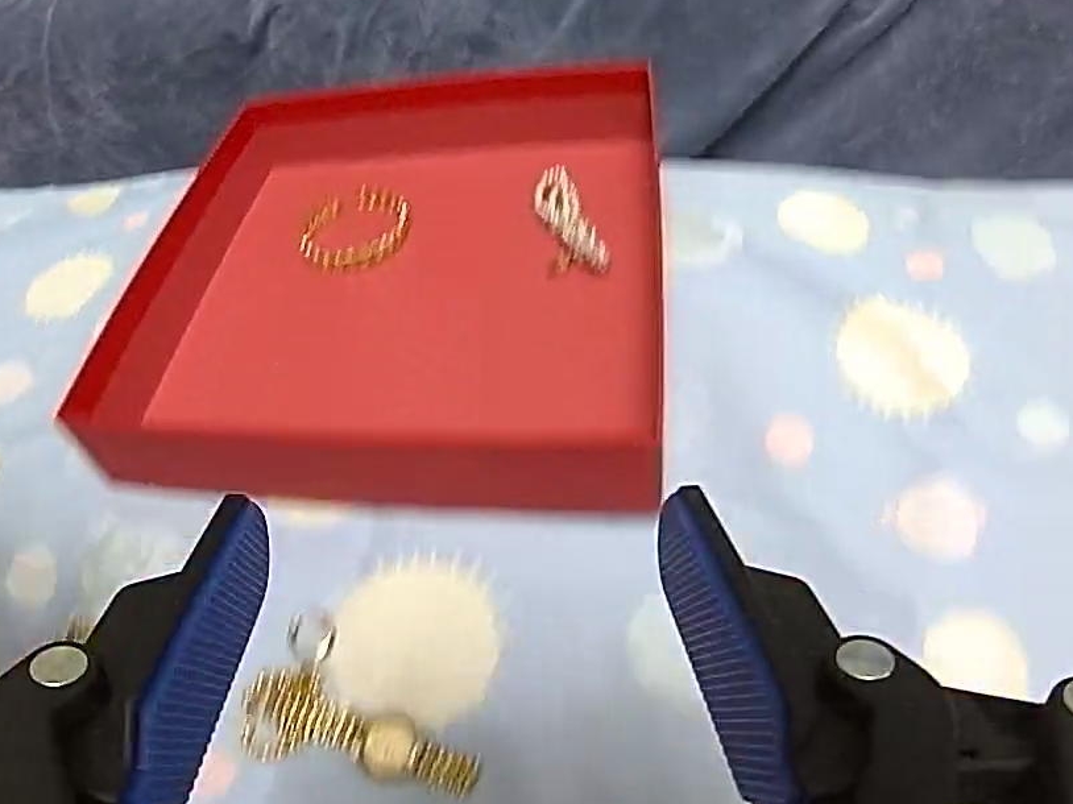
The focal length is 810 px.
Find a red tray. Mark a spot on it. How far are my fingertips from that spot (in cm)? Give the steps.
Where the fingertips would meet: pixel (464, 514), depth ~ 12.9 cm
Red tray: pixel (454, 371), depth ~ 35.0 cm
Ahead = object depth - fingertip depth = 35.0 - 12.9 = 22.1 cm
Right of the fingertips ~ -0.3 cm
Down from the fingertips ~ -0.2 cm
Total distance = sqrt(ahead**2 + right**2 + down**2) = sqrt(22.1**2 + (-0.3)**2 + (-0.2)**2) = 22.1 cm
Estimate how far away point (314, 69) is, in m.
0.89
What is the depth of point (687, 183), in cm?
41.3
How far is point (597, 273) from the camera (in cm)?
37.3
